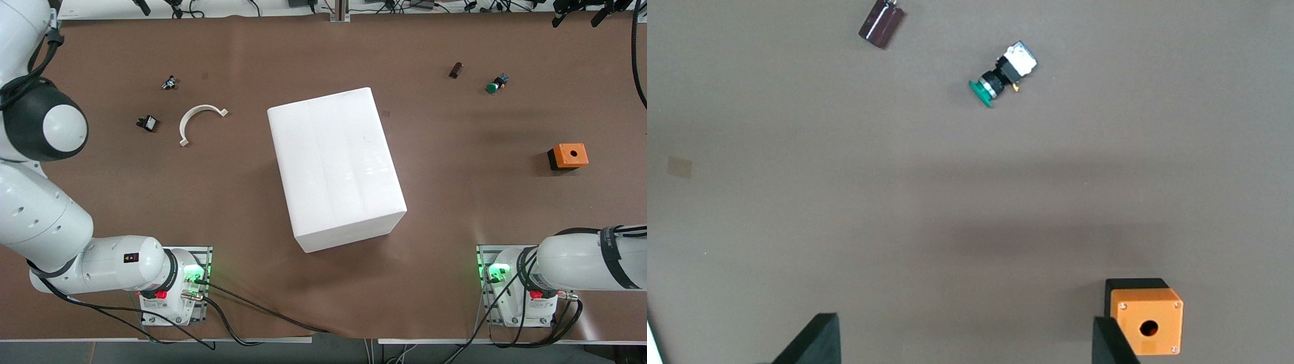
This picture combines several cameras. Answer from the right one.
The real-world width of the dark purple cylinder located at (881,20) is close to 0.032 meters.
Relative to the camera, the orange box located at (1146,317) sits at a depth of 0.504 meters.
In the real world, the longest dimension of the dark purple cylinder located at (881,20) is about 0.053 meters.
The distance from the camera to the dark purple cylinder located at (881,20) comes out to 0.481 meters.
